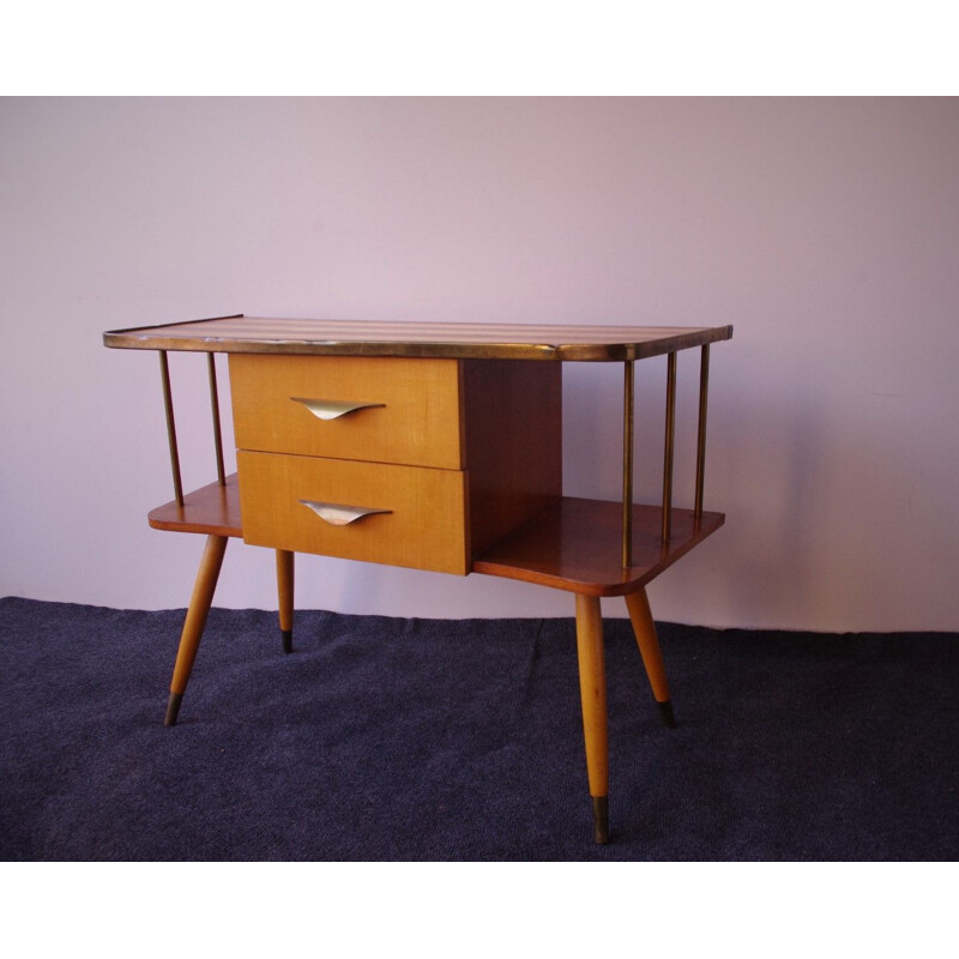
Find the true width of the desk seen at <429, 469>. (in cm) 81.5 cm
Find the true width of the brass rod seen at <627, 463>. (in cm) 1.2 cm
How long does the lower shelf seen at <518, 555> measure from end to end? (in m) 0.752 m
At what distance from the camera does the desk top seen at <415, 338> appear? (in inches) 70.3 in
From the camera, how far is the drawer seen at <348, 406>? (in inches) 70.7 in
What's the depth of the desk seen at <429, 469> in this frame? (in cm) 177.2 cm
